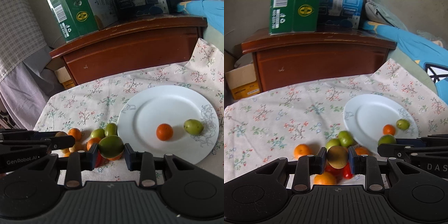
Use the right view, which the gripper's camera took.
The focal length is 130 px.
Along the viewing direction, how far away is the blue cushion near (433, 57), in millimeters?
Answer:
Close to 285 mm.
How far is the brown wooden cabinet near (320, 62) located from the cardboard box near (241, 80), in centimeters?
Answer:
Estimated: 30.2 cm.
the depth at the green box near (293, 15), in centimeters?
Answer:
22.1 cm or so.
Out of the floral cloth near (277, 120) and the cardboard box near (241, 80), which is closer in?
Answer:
Going with the floral cloth.
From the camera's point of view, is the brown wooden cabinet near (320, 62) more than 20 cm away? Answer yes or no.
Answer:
yes
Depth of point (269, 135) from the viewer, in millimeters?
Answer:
About 246 mm.
